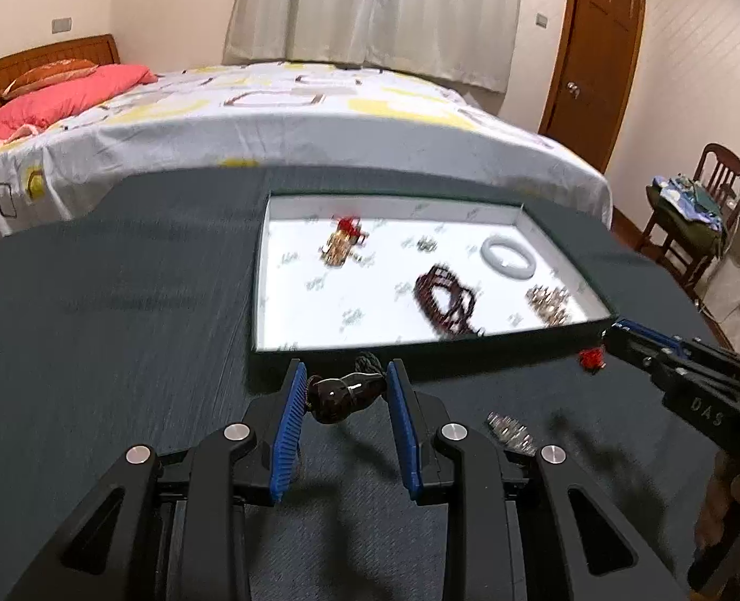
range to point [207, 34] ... 127 centimetres
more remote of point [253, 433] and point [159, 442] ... Point [159, 442]
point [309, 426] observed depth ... 19 centimetres
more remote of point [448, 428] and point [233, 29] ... Point [233, 29]
